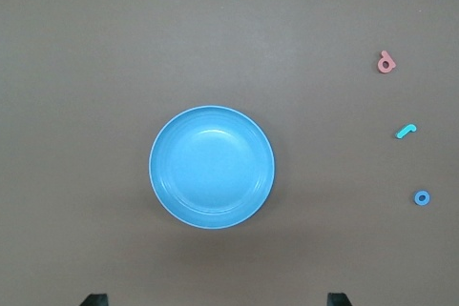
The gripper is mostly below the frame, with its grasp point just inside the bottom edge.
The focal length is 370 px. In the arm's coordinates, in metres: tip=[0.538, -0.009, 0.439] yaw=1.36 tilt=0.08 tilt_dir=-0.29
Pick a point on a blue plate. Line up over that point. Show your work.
Blue plate: at (211, 166)
Spot straight below the gripper: (238, 153)
Error right in the image ≈ -0.045 m
Error up in the image ≈ -0.020 m
Image right, in the arm's axes = (cos(yaw), sin(yaw)) = (cos(1.36), sin(1.36)) = (0.209, 0.978)
Image up, in the arm's axes = (-sin(yaw), cos(yaw)) = (-0.978, 0.209)
Move = error right × image right + error up × image up = -0.045 × (0.209, 0.978) + (-0.020) × (-0.978, 0.209) = (0.010, -0.048) m
Goal = tip + move = (0.538, -0.009) + (0.010, -0.048) = (0.548, -0.057) m
Length of the move = √(0.010² + (-0.048)²) = 0.049 m
Lined up to begin with (within 0.02 m)? 0.049 ≥ 0.02, so no
